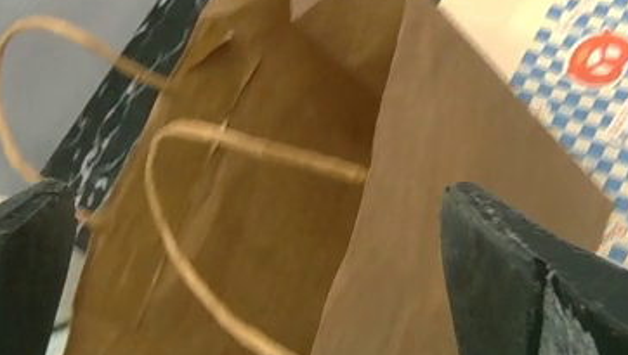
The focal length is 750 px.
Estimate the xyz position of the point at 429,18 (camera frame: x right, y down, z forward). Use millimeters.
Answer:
(49, -68, 319)

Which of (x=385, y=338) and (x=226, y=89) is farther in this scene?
(x=226, y=89)

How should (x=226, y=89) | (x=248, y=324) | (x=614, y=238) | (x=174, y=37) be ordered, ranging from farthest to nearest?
(x=174, y=37)
(x=614, y=238)
(x=248, y=324)
(x=226, y=89)

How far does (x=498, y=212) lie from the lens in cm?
12.6

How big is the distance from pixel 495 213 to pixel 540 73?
52.3 cm

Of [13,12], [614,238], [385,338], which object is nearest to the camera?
[385,338]

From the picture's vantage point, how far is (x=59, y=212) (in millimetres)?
137

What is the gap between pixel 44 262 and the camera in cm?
12.9

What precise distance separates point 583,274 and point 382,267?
0.663ft

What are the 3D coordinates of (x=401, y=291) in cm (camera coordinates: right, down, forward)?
(3.5, 4.5, 31.0)

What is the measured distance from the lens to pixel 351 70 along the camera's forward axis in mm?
381

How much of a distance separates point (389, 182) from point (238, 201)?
132mm

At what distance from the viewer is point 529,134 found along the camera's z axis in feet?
1.34

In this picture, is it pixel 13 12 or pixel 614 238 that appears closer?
pixel 614 238

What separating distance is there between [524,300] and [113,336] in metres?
0.30

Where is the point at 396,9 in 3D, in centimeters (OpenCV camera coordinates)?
(3.6, -7.5, 33.0)

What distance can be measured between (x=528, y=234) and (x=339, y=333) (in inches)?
6.93

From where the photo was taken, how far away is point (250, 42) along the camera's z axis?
1.242 feet

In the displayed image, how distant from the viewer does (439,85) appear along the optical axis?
1.071 ft

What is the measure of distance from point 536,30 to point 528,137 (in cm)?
25.8

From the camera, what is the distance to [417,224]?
316mm

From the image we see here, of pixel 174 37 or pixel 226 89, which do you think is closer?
pixel 226 89

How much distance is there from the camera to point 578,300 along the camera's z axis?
3.44 inches
